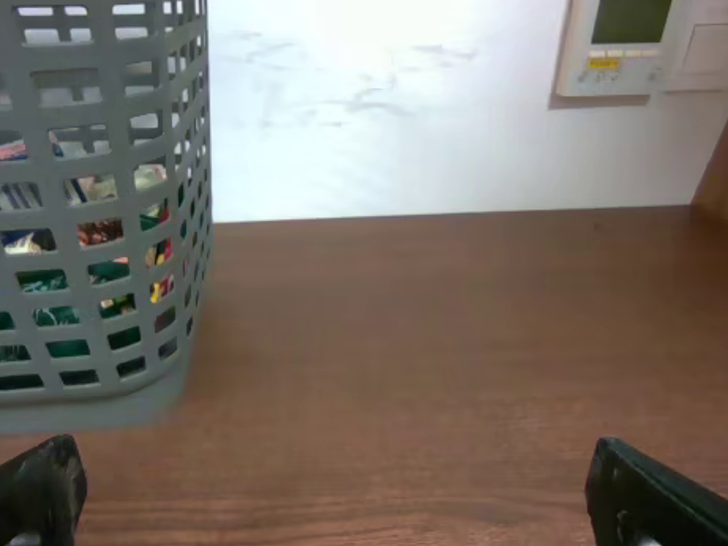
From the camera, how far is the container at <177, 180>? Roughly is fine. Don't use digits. two hundred seventy-four millimetres
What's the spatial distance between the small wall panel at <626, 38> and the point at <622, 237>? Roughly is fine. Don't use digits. two hundred fifteen millimetres
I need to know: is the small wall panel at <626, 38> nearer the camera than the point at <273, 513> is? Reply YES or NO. NO
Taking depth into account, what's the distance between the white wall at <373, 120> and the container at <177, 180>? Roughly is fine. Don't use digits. three hundred forty-two millimetres
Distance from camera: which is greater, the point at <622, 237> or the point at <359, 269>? the point at <622, 237>
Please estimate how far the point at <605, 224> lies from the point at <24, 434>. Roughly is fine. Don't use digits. six hundred fifteen millimetres
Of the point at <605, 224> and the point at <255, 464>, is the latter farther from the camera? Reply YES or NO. NO
